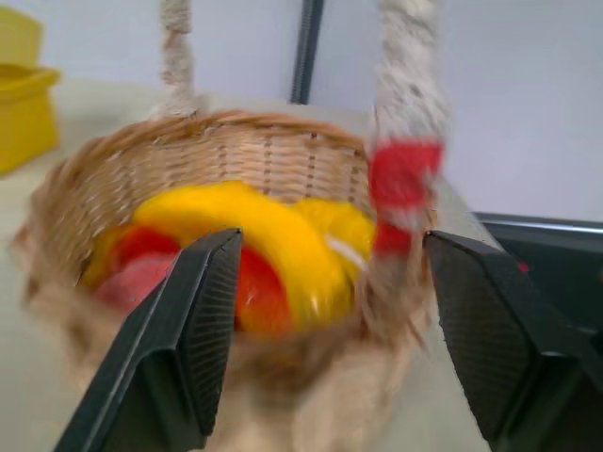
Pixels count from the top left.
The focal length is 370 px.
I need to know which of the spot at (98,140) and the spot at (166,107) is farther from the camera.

the spot at (166,107)

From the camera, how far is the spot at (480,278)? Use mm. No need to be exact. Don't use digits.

seventy-two millimetres

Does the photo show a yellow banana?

yes

